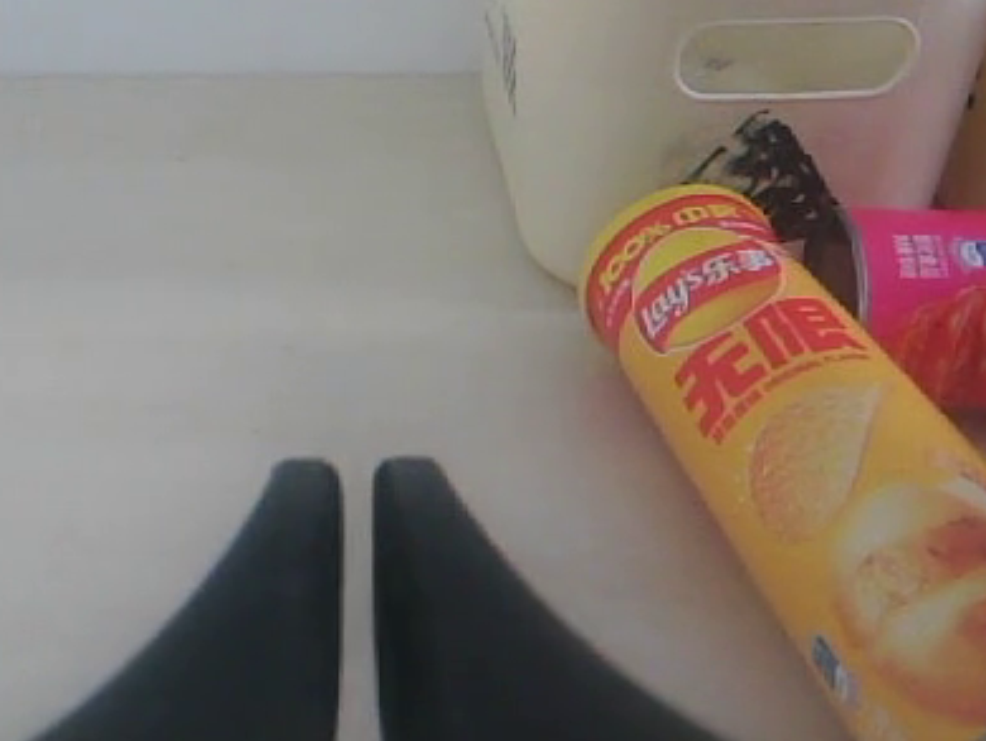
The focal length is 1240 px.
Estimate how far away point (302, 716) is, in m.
0.073
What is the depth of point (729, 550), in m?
0.387
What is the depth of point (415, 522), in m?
0.101
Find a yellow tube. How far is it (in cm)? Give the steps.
Location: (848, 519)
Opposite edges: (762, 593), (977, 451)
Size in the image = √((977 - 762)² + (593 - 451)²) = 258 px
Real size ≈ 6.5 cm
Depth = focal length · real size / size in the image = 1240 · 6.5 / 258 = 31.2 cm
